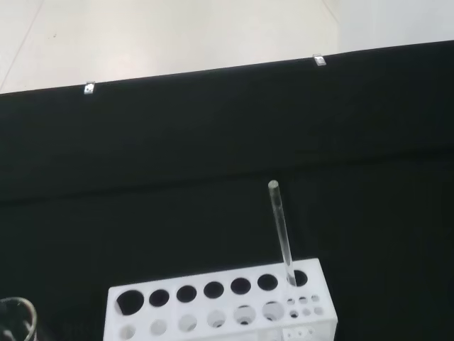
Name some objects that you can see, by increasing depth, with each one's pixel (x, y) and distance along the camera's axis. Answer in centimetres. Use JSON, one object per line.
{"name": "glass stirring rod", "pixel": [273, 187], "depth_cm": 33.0}
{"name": "white test tube rack", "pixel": [256, 303], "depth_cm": 43.7}
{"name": "metal clip", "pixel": [89, 87], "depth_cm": 93.6}
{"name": "metal clip", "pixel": [318, 58], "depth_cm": 96.2}

